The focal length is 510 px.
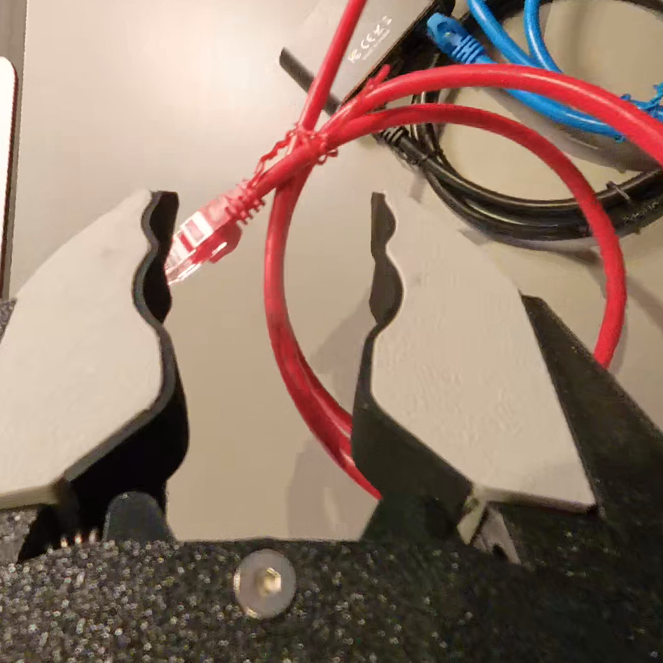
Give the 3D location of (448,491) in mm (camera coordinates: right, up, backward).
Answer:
(14, -19, -71)

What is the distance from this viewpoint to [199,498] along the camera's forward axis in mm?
277

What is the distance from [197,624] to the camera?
52 mm

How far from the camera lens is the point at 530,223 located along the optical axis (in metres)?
0.217

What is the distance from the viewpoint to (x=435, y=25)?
211 mm

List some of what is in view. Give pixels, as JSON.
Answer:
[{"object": "small flat black switch", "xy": [360, 27]}, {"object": "red twist tie", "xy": [302, 141]}]

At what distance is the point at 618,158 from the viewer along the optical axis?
0.215m

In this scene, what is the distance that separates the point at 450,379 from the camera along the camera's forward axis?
0.265 ft

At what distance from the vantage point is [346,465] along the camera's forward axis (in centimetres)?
13.9

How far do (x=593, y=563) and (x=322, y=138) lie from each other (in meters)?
0.116

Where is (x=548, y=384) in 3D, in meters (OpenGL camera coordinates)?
(0.031, -0.006, -0.082)

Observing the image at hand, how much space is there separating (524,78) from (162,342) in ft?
0.388

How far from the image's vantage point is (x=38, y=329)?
8.0 cm
